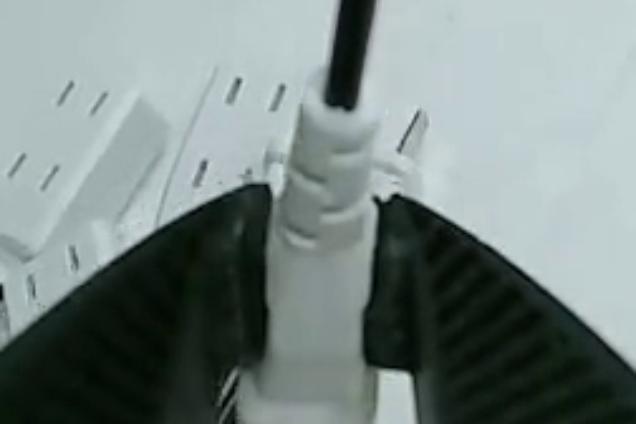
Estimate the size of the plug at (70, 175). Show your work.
Real size ≈ 4.9 cm
Opposite edges: (7, 251), (138, 94)
Size in pixels = √((138 − 7)² + (251 − 94)²) = 204 px
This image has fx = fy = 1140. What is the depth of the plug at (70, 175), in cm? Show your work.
Distance = focal length × real size ÷ size in pixels = 1140 × 4.9 ÷ 204 = 27.4 cm
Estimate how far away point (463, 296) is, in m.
0.113
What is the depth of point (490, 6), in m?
0.292
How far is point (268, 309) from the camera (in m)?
0.128
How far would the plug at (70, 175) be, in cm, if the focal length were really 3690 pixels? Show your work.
Distance = focal length × real size ÷ size in pixels = 3690 × 4.9 ÷ 204 = 88.6 cm
